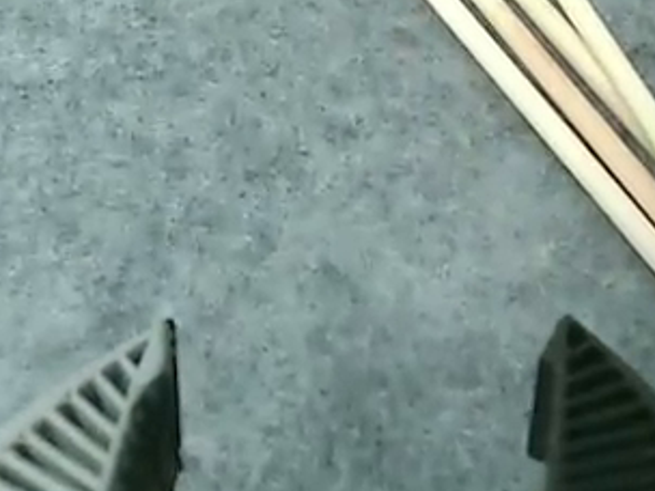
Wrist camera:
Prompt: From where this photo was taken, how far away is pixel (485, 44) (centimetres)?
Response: 22.0

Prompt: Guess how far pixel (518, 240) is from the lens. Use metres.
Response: 0.202

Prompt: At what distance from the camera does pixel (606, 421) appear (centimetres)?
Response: 11.0

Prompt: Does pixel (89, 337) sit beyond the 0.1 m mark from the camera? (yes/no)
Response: yes

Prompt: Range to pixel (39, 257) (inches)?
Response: 7.9

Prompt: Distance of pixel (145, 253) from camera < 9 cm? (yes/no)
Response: no

